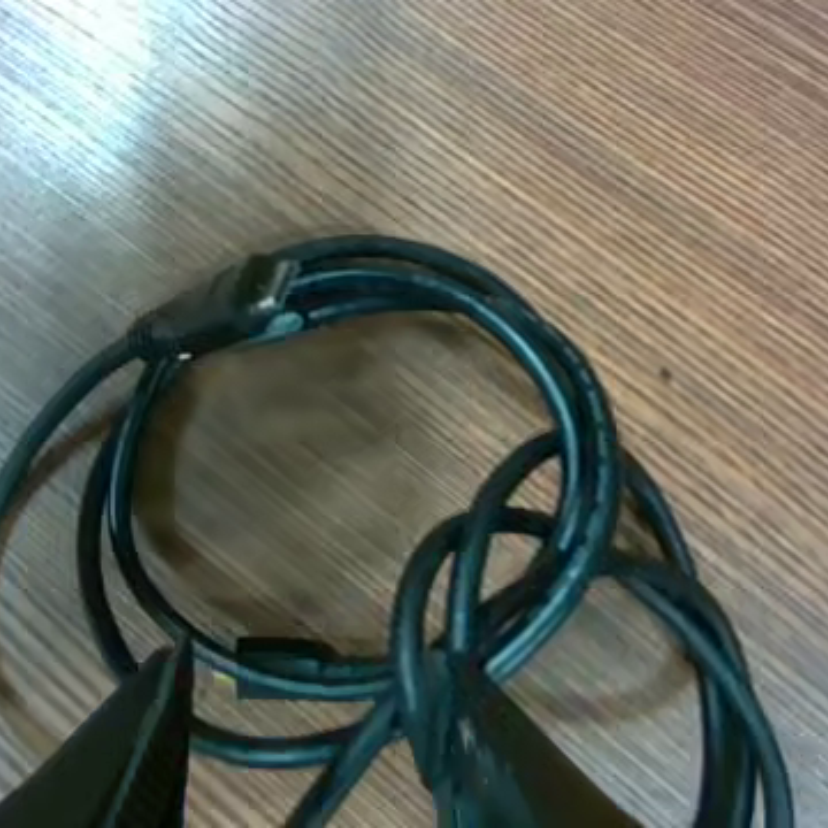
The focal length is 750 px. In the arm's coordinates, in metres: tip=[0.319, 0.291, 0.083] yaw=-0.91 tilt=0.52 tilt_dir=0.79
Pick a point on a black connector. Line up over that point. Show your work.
Black connector: pixel (217, 313)
Spot straight below the gripper: (343, 582)
Error right in the image ≈ -0.029 m
Error up in the image ≈ 0.066 m
Image right, in the arm's axes = (cos(yaw), sin(yaw)) = (cos(-0.91), sin(-0.91)) = (0.614, -0.790)
Image up, in the arm's axes = (-sin(yaw), cos(yaw)) = (0.790, 0.614)
Move = error right × image right + error up × image up = -0.029 × (0.614, -0.790) + 0.066 × (0.790, 0.614) = (0.034, 0.063) m
New position = tip + move = (0.319, 0.291) + (0.034, 0.063) = (0.353, 0.354) m
Distance to move = √(0.034² + 0.063²) = 0.072 m
Already lined up (within 0.02 m)? 0.072 ≥ 0.02, so no
